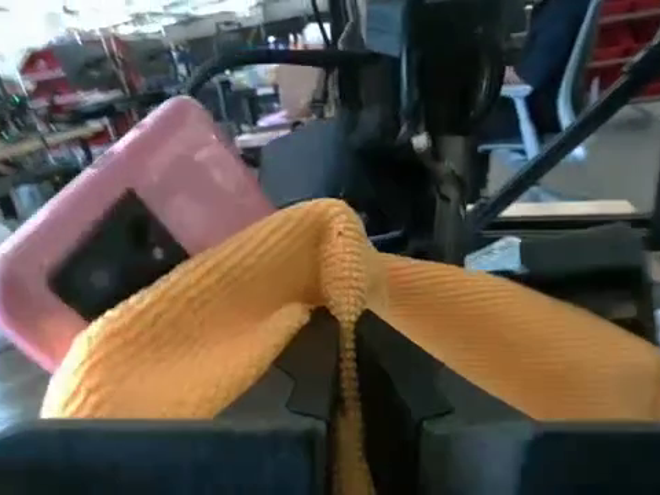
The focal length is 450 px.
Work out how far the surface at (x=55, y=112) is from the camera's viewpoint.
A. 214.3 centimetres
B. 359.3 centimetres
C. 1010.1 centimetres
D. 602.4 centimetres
B
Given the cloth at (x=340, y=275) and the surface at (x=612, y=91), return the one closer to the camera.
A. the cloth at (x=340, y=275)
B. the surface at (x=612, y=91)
A
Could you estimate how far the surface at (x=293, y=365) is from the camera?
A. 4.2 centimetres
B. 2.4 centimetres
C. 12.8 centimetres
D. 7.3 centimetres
D
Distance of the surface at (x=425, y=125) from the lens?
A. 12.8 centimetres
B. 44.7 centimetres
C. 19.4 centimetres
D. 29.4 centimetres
C
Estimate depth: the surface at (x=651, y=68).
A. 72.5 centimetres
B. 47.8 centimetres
B
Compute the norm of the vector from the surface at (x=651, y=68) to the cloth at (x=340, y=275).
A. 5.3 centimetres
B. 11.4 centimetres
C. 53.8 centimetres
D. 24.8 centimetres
C
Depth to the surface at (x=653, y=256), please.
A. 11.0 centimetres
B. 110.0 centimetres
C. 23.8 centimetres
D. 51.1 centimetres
D
